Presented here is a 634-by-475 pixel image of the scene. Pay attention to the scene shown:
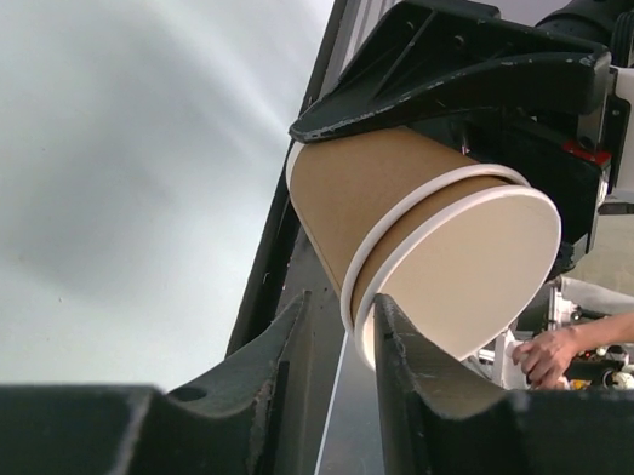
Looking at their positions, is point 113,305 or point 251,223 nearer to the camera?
point 113,305

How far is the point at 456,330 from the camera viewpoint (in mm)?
198

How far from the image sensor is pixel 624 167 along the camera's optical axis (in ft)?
0.63

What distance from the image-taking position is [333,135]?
0.20 meters

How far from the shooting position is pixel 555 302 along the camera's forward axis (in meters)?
2.33

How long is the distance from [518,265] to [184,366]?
231 mm

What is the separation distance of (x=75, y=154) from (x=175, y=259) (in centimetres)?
8.9

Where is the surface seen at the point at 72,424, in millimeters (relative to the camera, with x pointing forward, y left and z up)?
(34, 17, -13)

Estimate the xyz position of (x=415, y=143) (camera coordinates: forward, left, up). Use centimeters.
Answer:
(18.4, -3.9, 3.7)

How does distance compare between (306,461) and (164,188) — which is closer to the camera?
(164,188)

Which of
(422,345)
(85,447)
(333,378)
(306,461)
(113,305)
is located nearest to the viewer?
(85,447)

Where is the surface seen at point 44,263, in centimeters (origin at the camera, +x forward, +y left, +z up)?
(24.7, 13.8, -1.3)

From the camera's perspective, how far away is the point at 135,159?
0.960ft

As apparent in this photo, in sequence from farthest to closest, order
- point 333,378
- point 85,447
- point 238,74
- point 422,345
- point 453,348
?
point 333,378 → point 238,74 → point 453,348 → point 422,345 → point 85,447

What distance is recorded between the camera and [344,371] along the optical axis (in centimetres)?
50.4

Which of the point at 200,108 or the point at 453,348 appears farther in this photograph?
the point at 200,108

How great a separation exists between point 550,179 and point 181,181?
0.23m

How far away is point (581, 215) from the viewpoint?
0.685 feet

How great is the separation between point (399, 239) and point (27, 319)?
0.20 meters

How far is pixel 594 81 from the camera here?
15.5cm

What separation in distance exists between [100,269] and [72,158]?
0.203 feet

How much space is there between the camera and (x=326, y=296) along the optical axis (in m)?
0.47

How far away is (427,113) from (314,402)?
1.099ft
